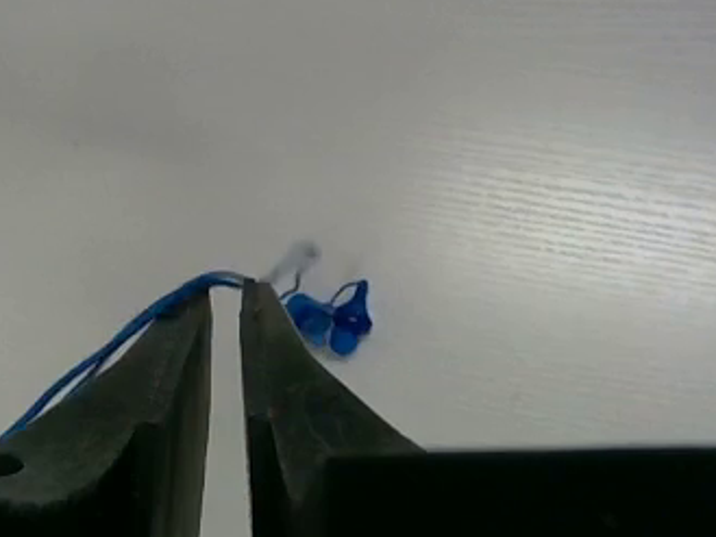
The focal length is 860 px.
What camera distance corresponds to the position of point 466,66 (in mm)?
364

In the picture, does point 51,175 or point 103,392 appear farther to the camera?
point 51,175

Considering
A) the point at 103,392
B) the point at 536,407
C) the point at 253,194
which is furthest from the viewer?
the point at 253,194

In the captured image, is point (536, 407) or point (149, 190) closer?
point (536, 407)

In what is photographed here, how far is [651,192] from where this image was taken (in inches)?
13.72

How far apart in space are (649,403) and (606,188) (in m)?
0.08

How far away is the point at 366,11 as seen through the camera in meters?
0.37

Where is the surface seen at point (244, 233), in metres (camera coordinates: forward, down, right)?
(0.359, -0.015, -0.048)

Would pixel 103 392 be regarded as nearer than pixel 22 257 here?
Yes

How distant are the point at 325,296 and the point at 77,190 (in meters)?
0.12

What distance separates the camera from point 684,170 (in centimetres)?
34.9

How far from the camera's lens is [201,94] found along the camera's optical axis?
14.64 inches

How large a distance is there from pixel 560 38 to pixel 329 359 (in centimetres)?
29.0

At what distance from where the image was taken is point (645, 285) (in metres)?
0.34

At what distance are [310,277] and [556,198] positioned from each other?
0.337 feet

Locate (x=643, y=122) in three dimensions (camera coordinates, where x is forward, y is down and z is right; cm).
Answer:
(35.3, -5.9, 11.3)

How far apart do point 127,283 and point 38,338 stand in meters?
0.04

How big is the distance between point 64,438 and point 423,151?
11.39 inches

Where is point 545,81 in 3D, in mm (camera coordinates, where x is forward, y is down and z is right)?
(360, -77, 76)

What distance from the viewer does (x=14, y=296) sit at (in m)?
0.36

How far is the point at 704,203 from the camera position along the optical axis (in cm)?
34.6

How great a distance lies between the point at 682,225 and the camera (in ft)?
1.13

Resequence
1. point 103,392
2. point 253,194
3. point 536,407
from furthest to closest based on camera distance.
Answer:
point 253,194 > point 536,407 > point 103,392
